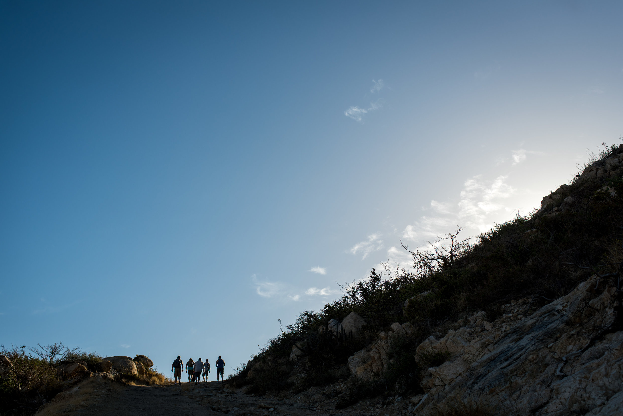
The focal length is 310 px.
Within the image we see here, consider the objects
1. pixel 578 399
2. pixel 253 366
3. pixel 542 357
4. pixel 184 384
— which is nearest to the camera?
pixel 578 399

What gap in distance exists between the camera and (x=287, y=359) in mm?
17984

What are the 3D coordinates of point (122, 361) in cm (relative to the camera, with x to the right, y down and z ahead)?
(-1384, 1123, 2278)

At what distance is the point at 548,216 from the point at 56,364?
29.3 metres

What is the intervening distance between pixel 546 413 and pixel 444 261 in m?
11.0

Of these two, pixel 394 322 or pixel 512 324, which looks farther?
pixel 394 322

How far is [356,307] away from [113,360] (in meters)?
18.7

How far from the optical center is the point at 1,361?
18125 mm

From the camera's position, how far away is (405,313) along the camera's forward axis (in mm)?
12484

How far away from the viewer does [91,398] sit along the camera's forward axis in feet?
42.5

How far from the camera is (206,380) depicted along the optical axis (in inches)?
1006

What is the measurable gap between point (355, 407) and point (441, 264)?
8.26m

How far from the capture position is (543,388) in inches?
199

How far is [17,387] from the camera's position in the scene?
670 inches

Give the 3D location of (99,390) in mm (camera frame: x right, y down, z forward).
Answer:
(-10570, 9088, 15438)

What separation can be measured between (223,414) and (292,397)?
3.59 metres

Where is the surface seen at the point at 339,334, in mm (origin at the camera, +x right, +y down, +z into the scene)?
(1385, 6324, 15469)

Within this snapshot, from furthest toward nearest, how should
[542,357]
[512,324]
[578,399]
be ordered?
[512,324] > [542,357] > [578,399]

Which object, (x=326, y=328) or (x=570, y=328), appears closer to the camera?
(x=570, y=328)

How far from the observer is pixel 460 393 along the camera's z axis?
6633 millimetres

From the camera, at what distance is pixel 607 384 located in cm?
412

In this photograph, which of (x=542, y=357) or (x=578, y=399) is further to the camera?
(x=542, y=357)

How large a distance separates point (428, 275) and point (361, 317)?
13.0 feet
